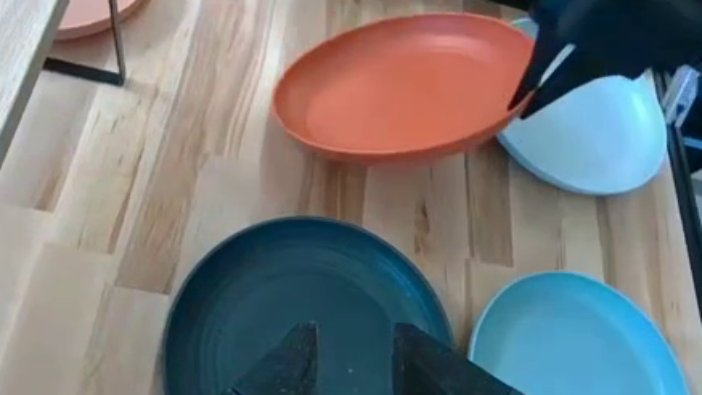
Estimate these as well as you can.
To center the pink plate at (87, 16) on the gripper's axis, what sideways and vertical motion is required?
Left: 199 mm; up: 97 mm.
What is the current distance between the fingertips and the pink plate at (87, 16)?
Approximately 435 mm.
